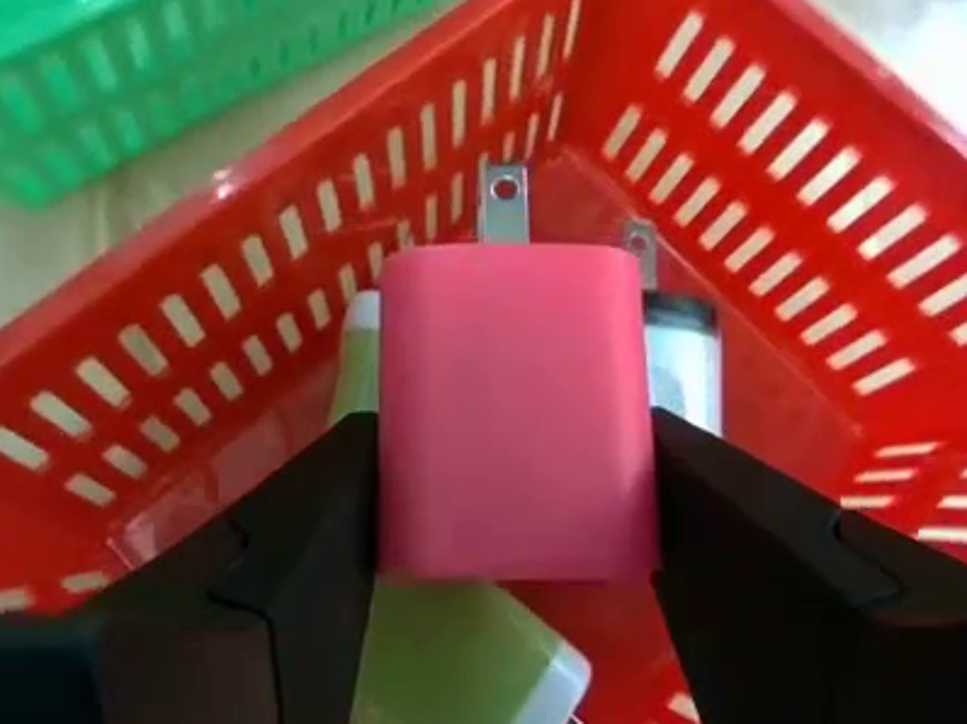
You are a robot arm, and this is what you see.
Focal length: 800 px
If the photo is trimmed a little at a time from the top, which of the smooth pink plastic charger block located at (516, 409) or the pale green-white block located at (453, 679) gets cut off first?
Answer:
The smooth pink plastic charger block.
Suppose the photo is turned upside down. Does the smooth pink plastic charger block located at (516, 409) end up nearer the bottom than the pale green-white block located at (453, 679)?
Answer:
Yes.
